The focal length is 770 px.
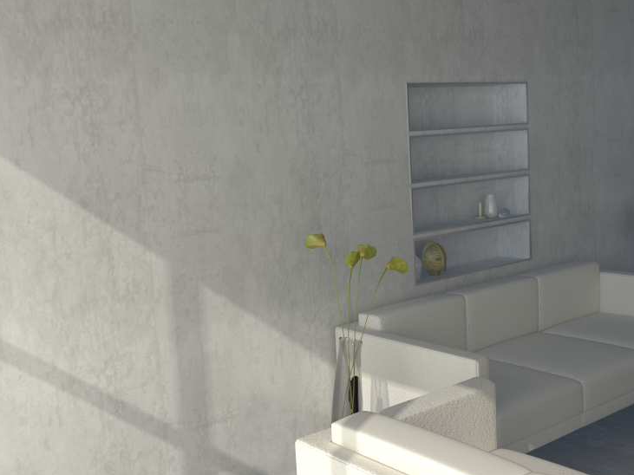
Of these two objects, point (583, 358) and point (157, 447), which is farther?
point (583, 358)

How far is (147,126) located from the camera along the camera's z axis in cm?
286

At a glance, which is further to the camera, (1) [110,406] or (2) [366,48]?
(2) [366,48]

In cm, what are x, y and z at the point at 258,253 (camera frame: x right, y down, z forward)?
(-25, 7, 322)

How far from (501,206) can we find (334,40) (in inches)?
64.3

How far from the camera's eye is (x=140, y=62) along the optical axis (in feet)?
9.27

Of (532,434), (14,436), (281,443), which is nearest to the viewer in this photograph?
(14,436)

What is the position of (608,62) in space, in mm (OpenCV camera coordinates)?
(1760, -1059, 4780)

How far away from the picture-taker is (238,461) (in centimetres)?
322

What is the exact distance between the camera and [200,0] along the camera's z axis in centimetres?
297

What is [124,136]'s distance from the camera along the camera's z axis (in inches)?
110

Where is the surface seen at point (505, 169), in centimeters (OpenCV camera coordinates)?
(107, -39, 446)

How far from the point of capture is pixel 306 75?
10.9 feet

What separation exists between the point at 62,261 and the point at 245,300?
0.82m

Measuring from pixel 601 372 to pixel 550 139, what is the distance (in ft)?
5.13

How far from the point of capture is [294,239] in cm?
334

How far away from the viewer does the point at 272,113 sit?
3.22m

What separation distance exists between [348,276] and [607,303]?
1733 millimetres

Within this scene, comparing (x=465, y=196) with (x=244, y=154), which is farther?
(x=465, y=196)

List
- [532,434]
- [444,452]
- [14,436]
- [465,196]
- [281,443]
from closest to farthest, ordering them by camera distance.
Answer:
[444,452], [14,436], [532,434], [281,443], [465,196]

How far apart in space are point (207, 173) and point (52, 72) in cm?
72

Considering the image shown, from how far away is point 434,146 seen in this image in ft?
13.7

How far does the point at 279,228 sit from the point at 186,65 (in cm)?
79
